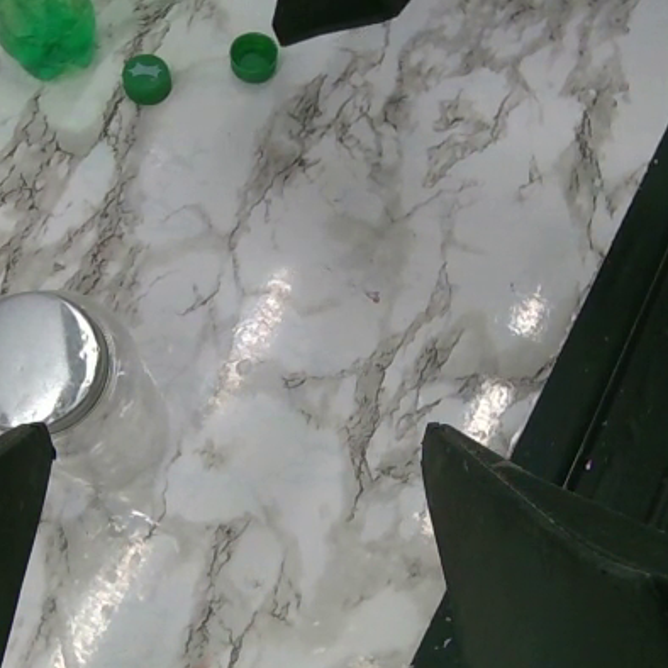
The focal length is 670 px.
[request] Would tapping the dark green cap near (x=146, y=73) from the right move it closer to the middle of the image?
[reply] no
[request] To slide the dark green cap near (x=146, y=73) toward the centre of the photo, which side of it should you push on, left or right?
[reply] left
